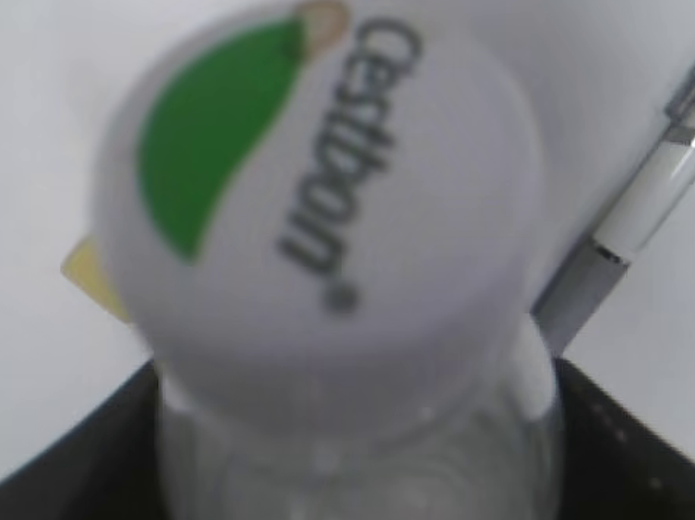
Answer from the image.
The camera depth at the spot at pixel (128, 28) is 15 cm.
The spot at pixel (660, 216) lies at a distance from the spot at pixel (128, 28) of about 13 cm.
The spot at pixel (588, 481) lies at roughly 10 cm from the camera.
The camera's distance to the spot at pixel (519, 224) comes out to 18 cm.
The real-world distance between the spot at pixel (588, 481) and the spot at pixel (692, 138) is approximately 10 cm.
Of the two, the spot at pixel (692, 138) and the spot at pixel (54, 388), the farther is the spot at pixel (54, 388).
